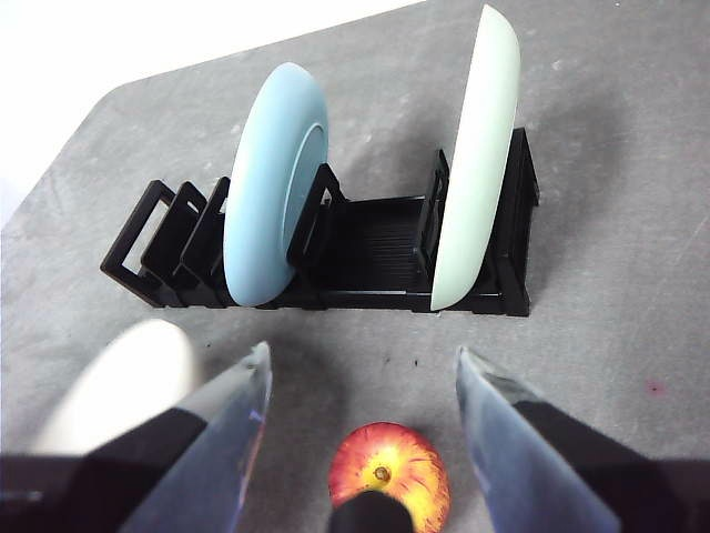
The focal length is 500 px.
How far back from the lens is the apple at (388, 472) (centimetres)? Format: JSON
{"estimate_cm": 29}
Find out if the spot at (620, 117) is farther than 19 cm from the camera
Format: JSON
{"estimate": true}
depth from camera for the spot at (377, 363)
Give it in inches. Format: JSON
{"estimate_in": 16}
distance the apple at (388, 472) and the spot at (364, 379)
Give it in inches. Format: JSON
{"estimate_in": 4}
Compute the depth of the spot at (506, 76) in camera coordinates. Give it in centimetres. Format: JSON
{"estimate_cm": 26}
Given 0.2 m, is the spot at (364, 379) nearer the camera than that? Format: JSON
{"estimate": false}
